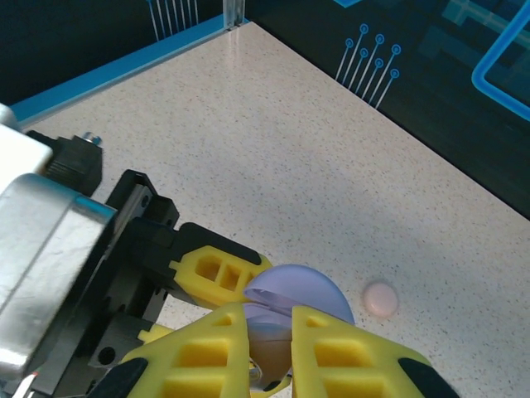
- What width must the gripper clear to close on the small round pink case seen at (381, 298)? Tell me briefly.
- It measures about 1.9 inches.
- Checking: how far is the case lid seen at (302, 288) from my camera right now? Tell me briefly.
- Looks like 4.8 inches.
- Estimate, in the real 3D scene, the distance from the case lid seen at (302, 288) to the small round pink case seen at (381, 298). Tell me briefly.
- About 14.8 inches apart.
